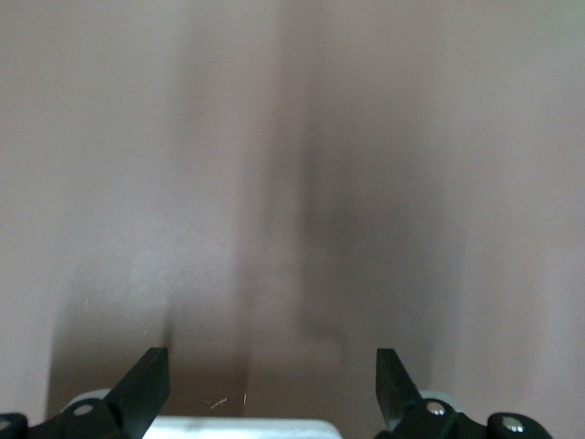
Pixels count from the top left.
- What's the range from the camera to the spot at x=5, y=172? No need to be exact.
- 0.30 metres
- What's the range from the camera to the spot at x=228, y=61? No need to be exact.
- 0.33 metres
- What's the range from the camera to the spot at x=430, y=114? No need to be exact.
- 0.36 metres
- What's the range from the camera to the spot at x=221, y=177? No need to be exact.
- 0.33 metres
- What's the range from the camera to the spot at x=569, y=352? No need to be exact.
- 0.38 metres
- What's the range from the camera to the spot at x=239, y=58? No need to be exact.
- 0.34 metres
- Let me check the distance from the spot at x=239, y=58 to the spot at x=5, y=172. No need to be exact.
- 0.23 metres
